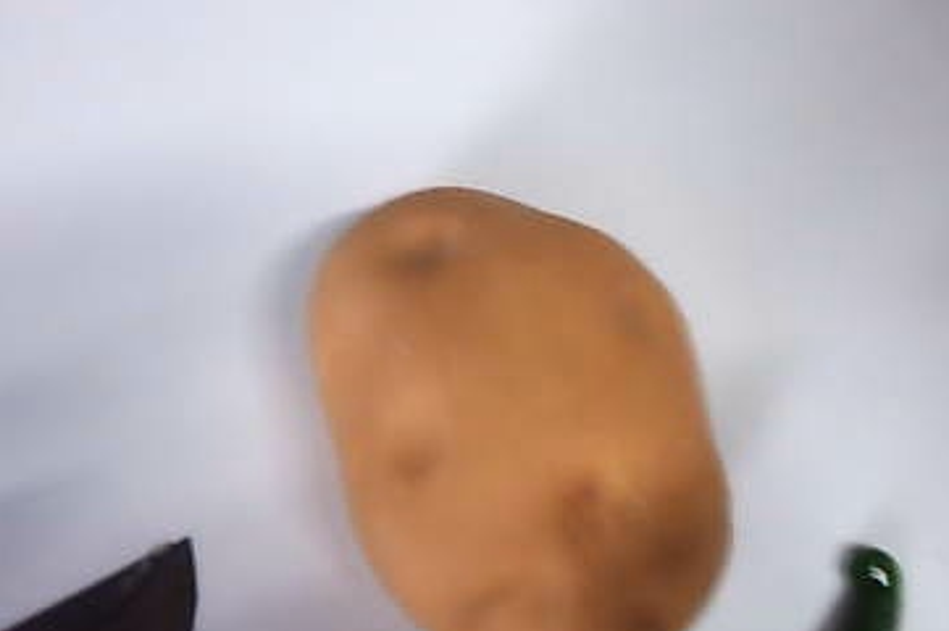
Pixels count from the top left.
The potato @ (x=506, y=366) lies ahead of the gripper tips, along the gripper axis, by 2.3 inches.
The lateral correction needed for the potato @ (x=506, y=366) is to the left.
